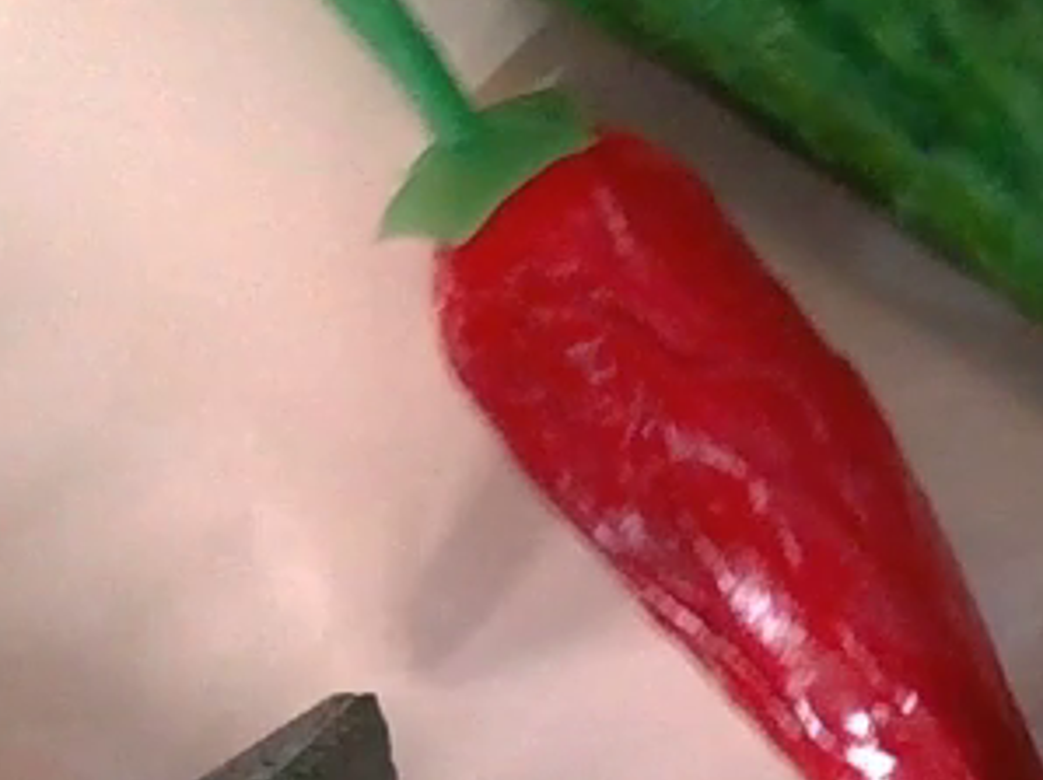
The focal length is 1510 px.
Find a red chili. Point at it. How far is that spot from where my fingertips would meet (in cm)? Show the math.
Where the fingertips would meet: at (735, 719), depth ≈ 14.9 cm
Red chili: at (691, 424), depth ≈ 12.4 cm
Ahead = object depth - fingertip depth = 12.4 - 14.9 = -2.5 cm
Right of the fingertips ≈ -0.4 cm
Down from the fingertips ≈ -2.7 cm
Straight-line distance = sqrt(ahead^2 + right^2 + down^2) = sqrt((-2.5)^2 + (-0.4)^2 + (-2.7)^2) = 3.7 cm
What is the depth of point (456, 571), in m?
0.155
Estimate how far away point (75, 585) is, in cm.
14.6
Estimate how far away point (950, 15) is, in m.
0.114
